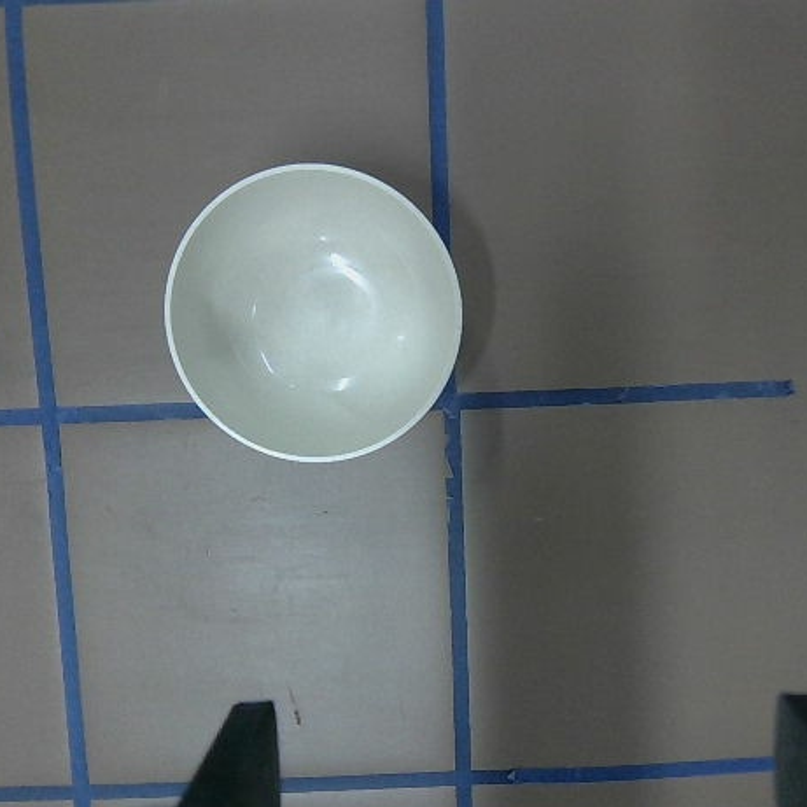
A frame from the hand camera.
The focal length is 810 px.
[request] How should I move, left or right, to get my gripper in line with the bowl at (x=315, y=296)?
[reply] Left, I think.
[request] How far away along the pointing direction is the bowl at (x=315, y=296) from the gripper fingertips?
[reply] 33cm from the fingertips.
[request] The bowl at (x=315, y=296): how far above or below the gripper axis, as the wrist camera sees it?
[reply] Roughly 10cm up.
